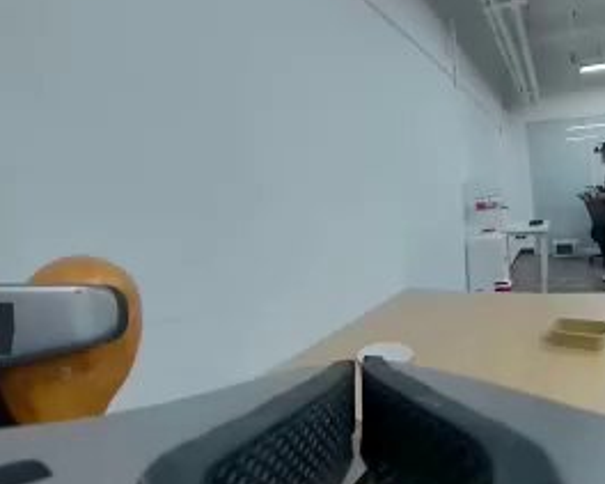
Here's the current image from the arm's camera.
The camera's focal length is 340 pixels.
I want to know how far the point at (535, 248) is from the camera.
Approx. 4891 mm

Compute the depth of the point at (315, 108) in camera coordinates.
Approx. 1090 mm

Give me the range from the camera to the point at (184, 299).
Approx. 769 mm

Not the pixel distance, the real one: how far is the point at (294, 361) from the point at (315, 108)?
Approx. 787 mm

